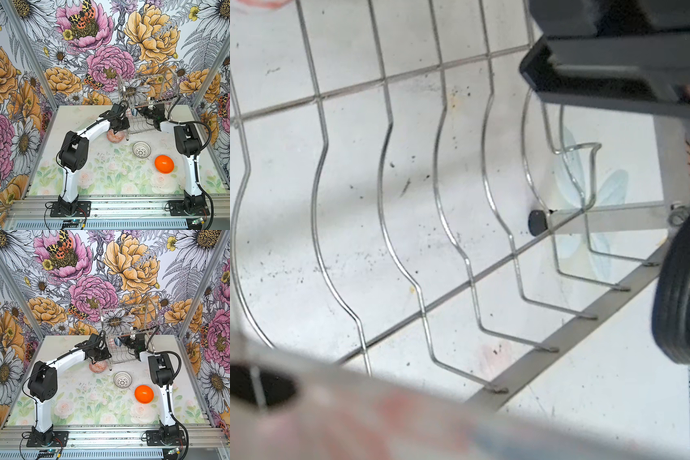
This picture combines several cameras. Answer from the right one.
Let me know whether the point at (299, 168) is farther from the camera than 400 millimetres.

No

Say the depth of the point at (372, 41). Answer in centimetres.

26.3 centimetres

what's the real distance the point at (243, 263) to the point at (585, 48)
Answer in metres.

0.133 metres

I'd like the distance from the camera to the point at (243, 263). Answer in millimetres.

206 millimetres

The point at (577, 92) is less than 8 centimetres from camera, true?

No

